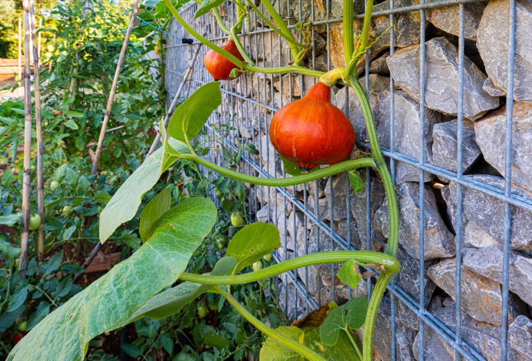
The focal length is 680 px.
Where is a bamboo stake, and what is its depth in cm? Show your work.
Position in the image: (176, 99)
Edges: (146, 157), (201, 43)
Size in pixels = √((201 − 146)² + (157 − 43)²) = 127 px
True size ≈ 42.5 cm
Depth = focal length × true size / size in pixels = 680 × 42.5 / 127 = 227.6 cm
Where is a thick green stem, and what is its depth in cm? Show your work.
Position in the image: (300, 263)
Edges: (179, 278), (393, 257)
Size in pixels = √((393 − 179)² + (278 − 257)²) = 215 px
True size ≈ 38.5 cm
Depth = focal length × true size / size in pixels = 680 × 38.5 / 215 = 121.8 cm
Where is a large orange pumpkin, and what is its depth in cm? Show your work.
Position in the image: (312, 131)
Edges: (272, 120), (353, 141)
Size in pixels = √((353 − 272)² + (141 − 120)²) = 84 px
True size ≈ 15.4 cm
Depth = focal length × true size / size in pixels = 680 × 15.4 / 84 = 124.7 cm
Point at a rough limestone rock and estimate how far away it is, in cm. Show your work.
Position in the image: (442, 79)
Edges: (395, 53), (496, 106)
Size in pixels = √((496 − 395)² + (106 − 53)²) = 114 px
True size ≈ 18.4 cm
Depth = focal length × true size / size in pixels = 680 × 18.4 / 114 = 109.8 cm
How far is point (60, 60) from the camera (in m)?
3.302
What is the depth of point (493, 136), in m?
1.018
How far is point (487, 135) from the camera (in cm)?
102.9
